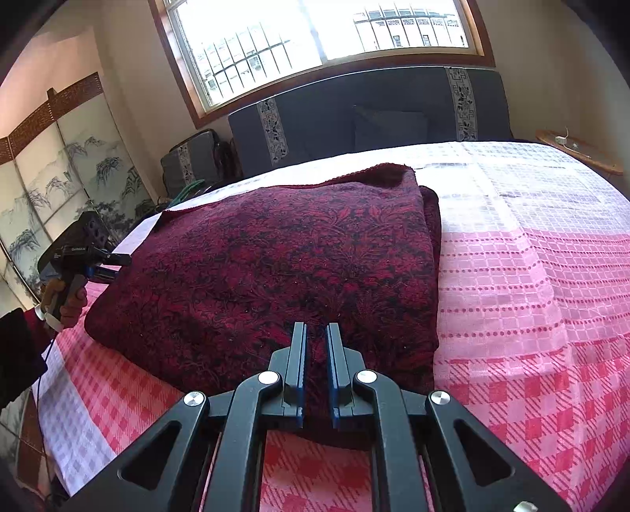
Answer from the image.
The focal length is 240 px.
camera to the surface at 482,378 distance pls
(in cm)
I'd say 10 cm.
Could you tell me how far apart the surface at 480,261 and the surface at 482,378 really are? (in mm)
About 102 mm, straight-line.
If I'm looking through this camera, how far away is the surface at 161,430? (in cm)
About 5 cm.
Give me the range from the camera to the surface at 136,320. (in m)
The depth is 0.17 m.
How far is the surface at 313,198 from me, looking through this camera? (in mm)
Around 195 mm.
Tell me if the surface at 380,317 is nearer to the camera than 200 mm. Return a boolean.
True
